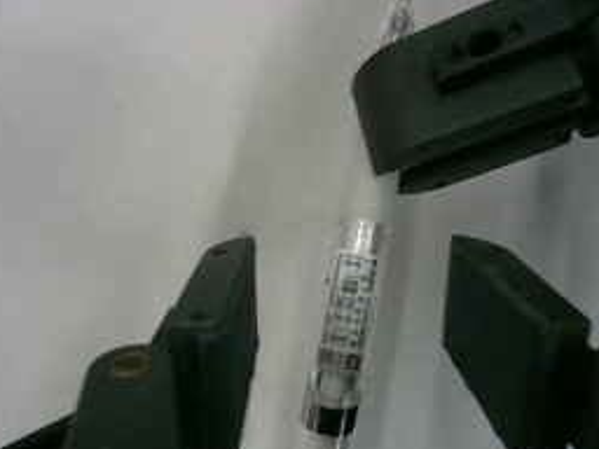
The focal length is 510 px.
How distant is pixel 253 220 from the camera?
16.7 centimetres

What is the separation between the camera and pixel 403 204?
170 millimetres

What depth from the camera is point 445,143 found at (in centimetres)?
9.5

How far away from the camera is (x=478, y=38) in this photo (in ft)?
0.295

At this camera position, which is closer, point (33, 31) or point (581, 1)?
point (581, 1)

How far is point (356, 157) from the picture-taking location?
0.352 ft

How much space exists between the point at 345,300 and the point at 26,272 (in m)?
0.112

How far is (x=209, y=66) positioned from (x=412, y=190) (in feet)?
0.323

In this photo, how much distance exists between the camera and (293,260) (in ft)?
0.539

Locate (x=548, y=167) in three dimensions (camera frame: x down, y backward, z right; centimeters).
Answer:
(-2.0, -17.5, 8.7)

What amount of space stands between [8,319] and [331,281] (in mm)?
111

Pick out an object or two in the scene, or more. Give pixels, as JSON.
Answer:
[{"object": "clear white pen", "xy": [354, 270]}]

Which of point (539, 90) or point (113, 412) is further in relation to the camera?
point (539, 90)

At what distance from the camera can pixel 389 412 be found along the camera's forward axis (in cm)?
15.4

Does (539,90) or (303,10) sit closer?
(539,90)

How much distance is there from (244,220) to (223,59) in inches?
2.32

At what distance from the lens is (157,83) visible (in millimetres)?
177

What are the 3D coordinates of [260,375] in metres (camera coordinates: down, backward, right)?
(0.047, -0.155, -0.012)
